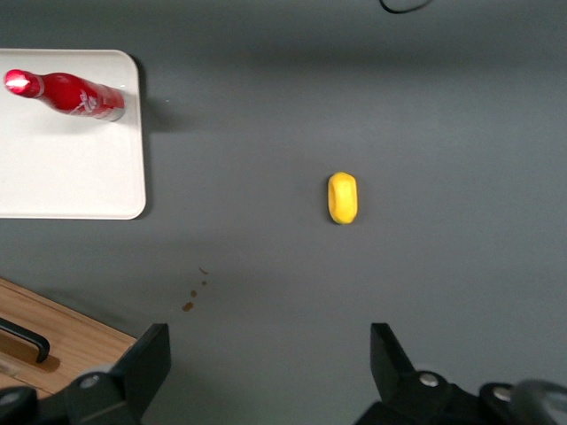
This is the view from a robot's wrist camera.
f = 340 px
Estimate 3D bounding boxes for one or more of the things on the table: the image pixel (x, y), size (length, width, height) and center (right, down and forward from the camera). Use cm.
1. yellow object: [342, 189], [7.6, 4.4, 4.4], [9.3, -2.4, 54.0] cm

